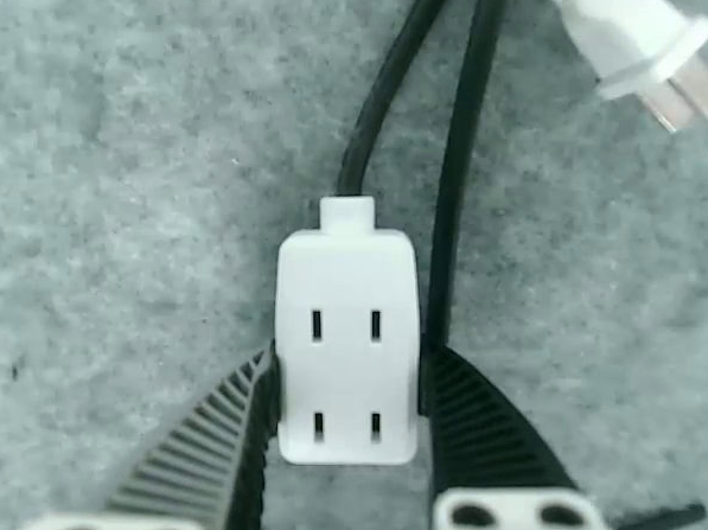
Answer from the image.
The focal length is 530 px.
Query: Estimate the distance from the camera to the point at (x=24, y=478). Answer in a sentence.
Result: The point at (x=24, y=478) appears at a camera distance of 13.4 cm.
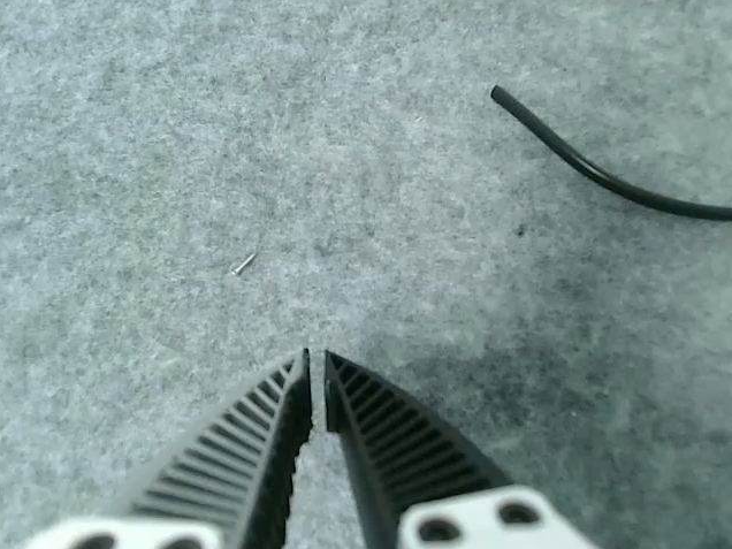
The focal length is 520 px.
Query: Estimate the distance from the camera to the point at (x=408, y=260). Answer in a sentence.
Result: The point at (x=408, y=260) appears at a camera distance of 16.0 cm.
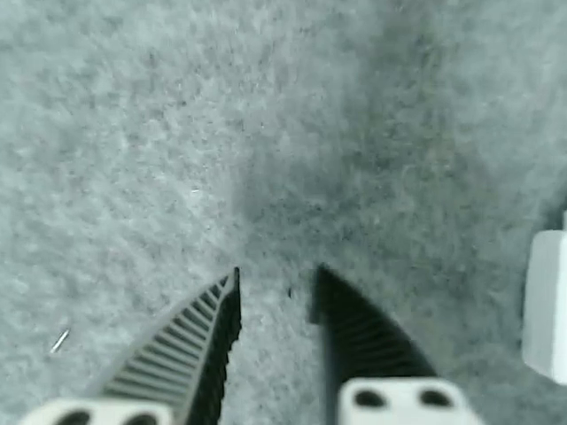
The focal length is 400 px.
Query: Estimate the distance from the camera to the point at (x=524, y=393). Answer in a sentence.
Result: The point at (x=524, y=393) appears at a camera distance of 15.1 cm.
